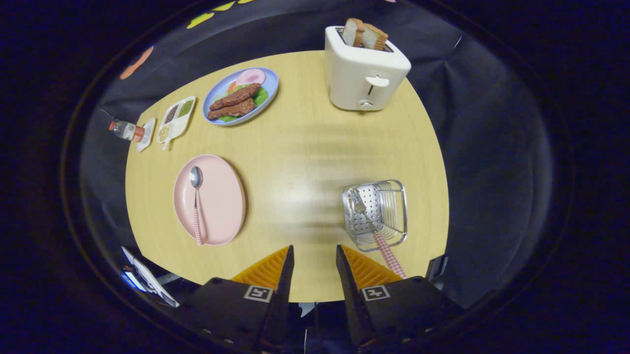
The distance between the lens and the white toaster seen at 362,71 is 174 mm.
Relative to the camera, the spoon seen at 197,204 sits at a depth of 279 mm.
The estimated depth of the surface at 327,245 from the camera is 285 mm.
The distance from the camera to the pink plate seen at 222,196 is 284 mm.
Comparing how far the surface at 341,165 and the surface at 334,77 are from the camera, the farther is the surface at 341,165.
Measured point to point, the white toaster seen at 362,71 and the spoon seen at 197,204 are 437 mm apart.
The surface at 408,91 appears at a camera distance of 329 mm.
